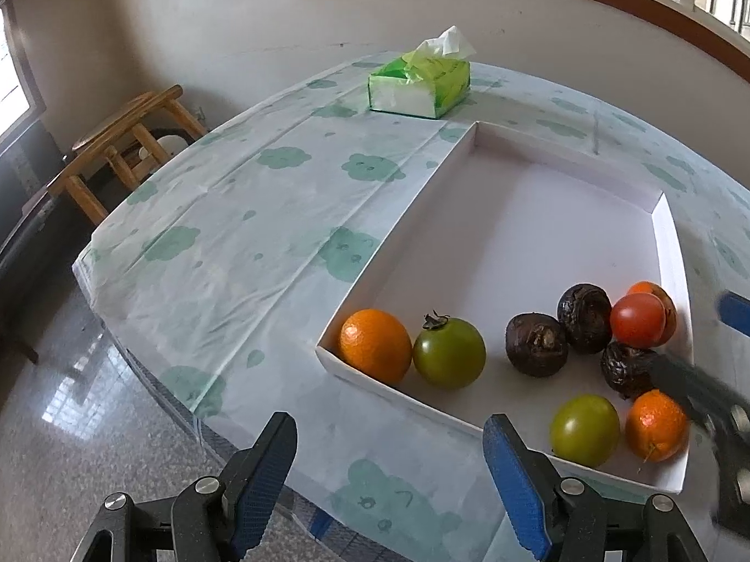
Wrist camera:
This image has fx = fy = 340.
To head to the orange fruit located at 375,342, should the white tray located at 516,218 move down or up in the image?
down

Left or right: which way does the white tray located at 516,218 travel to reach the orange fruit located at 375,342 in this shot?
left

The dark brown fruit located at 538,350 is fixed in place; which horizontal direction should the orange fruit located at 375,342 be shifted to reach it?
right

Relative to the white tray located at 516,218, is the dark brown fruit located at 538,350 up or down in the image?
down

